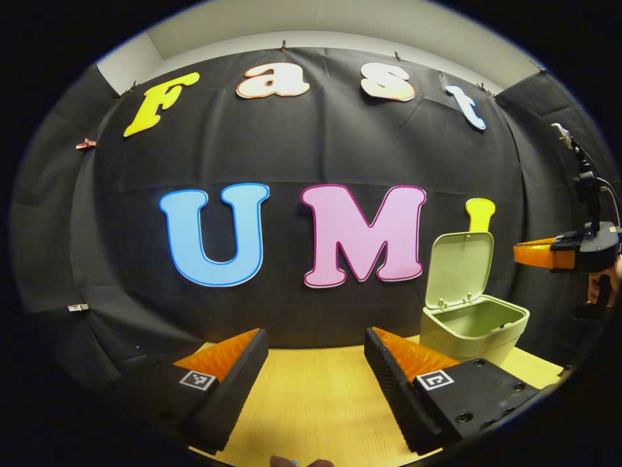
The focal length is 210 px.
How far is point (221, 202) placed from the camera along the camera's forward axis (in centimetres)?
51.7

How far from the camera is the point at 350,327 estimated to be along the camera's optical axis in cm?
58.4

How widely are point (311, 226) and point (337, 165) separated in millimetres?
199

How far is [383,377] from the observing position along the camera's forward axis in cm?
8.1

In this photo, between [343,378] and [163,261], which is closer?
[343,378]

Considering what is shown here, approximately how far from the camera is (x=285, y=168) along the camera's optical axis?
20.52 inches

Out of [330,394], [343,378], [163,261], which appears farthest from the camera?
[163,261]

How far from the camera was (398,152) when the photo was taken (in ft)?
1.735

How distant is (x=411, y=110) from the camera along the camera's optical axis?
1.713ft

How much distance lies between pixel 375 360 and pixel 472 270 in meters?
0.458

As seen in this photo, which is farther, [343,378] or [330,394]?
[343,378]

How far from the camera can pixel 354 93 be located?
514 millimetres

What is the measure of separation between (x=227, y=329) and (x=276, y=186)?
537mm

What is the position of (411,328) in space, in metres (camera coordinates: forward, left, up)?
(0.590, -0.347, -0.372)

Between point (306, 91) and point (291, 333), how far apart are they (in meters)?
0.869

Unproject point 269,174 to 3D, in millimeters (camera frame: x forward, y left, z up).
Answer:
(520, 110, 178)

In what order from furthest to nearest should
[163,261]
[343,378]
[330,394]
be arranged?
[163,261]
[343,378]
[330,394]

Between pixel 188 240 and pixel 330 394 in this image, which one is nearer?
pixel 330 394

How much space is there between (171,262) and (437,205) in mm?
823

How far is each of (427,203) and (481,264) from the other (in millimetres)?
251

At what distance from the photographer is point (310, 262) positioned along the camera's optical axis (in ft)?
1.780

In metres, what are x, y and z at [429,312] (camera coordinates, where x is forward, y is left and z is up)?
(0.370, -0.259, -0.194)

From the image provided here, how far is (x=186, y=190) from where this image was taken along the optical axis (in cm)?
50.2
